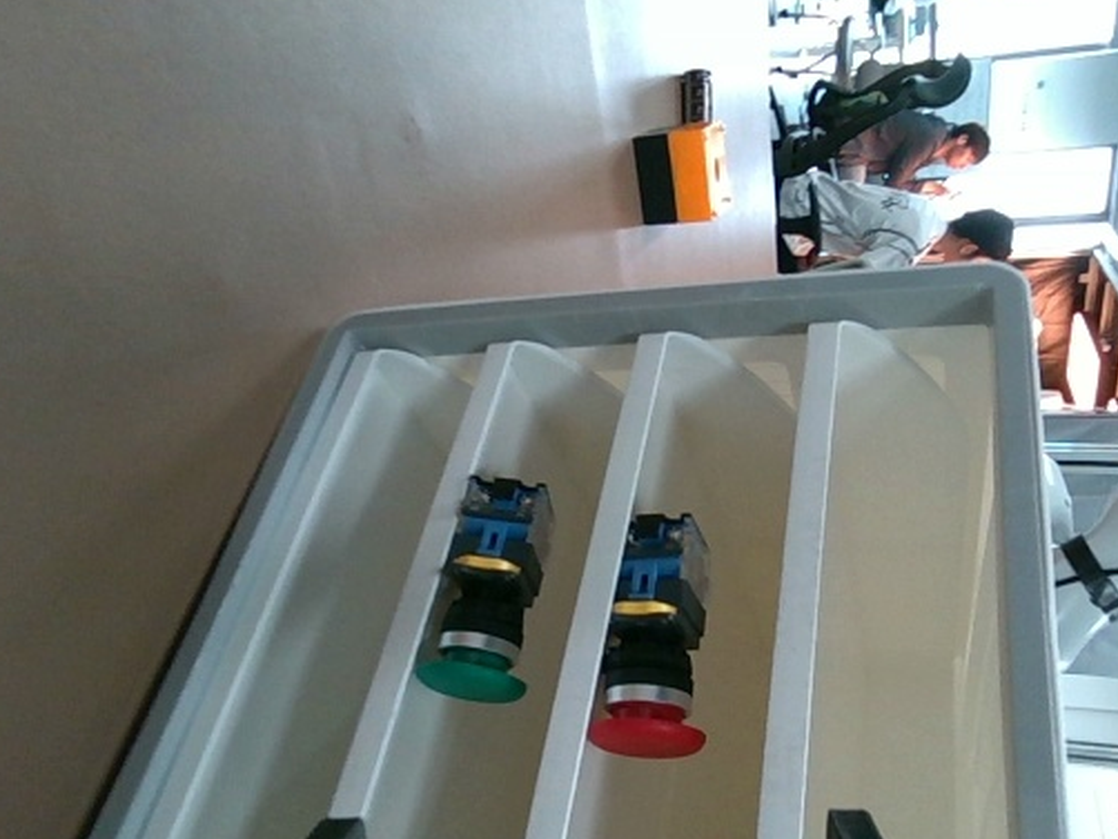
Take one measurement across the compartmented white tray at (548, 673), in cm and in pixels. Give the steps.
True size ≈ 28.7 cm
Endpoints: (157, 700), (1050, 639)
Size in pixels = √((1050 − 157)² + (700 − 639)²) = 895 px
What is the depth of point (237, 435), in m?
0.330
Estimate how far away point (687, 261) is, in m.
0.927
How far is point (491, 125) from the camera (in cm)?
51.1
